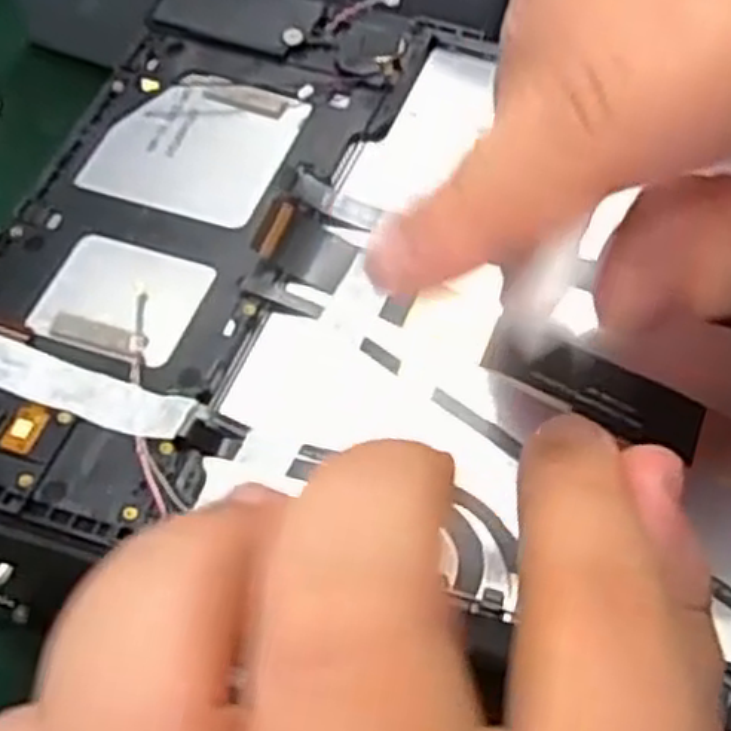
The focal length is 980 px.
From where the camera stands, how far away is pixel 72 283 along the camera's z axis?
0.217 meters

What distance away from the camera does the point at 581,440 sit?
0.427 ft

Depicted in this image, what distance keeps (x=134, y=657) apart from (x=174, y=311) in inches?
4.96

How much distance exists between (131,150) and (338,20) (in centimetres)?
5.8

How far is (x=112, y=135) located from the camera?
24.0cm

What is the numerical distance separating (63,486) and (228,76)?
0.109 meters

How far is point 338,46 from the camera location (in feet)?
0.810

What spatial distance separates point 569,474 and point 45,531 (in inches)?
4.17

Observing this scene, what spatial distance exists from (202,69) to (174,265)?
0.185 feet

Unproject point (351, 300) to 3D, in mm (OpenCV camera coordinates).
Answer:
(-2, -12, 207)

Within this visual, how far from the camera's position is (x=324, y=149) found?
233 millimetres

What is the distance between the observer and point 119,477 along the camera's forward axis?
0.617 feet

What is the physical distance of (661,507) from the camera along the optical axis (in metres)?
0.124

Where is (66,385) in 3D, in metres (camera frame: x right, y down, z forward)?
(-0.056, 0.006, 0.201)

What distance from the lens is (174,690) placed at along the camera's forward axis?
3.52 inches

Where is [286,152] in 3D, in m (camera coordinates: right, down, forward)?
(-0.016, -0.045, 0.234)

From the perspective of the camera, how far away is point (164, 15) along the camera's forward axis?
0.258m

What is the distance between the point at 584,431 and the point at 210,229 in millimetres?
116
